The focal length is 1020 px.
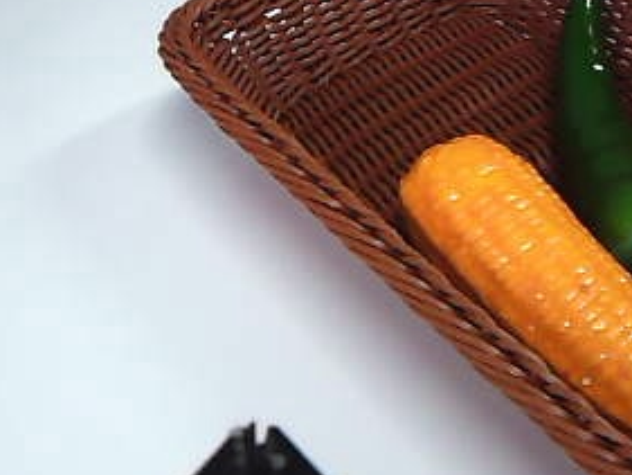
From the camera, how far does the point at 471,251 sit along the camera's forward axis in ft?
1.123

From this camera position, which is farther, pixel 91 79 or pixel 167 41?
pixel 91 79

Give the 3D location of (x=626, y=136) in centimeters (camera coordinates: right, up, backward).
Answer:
(11.5, 3.8, -39.0)

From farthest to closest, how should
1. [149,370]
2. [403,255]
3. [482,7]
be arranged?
1. [482,7]
2. [149,370]
3. [403,255]

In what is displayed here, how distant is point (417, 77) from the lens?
0.469 m

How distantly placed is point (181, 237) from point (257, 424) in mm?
100

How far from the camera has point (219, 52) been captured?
437 mm

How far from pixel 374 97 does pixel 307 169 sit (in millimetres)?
117

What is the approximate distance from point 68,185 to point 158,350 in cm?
10.5

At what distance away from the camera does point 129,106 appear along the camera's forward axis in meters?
0.488

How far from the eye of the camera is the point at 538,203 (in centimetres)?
34.5

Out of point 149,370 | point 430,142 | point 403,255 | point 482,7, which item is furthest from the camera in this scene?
point 482,7

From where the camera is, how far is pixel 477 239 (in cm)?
34.1

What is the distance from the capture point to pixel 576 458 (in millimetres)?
295

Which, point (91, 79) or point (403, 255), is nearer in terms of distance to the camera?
point (403, 255)

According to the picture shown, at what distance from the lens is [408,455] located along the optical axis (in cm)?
35.2

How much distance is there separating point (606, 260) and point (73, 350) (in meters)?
0.200

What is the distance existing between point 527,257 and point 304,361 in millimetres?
96

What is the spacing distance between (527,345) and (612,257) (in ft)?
0.150

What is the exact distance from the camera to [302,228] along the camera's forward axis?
1.401ft

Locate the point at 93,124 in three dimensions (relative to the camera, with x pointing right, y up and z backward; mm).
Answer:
(-106, 54, -481)

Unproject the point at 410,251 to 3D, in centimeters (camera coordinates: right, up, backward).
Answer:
(3.0, -0.4, -33.1)

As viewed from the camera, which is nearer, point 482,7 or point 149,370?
point 149,370
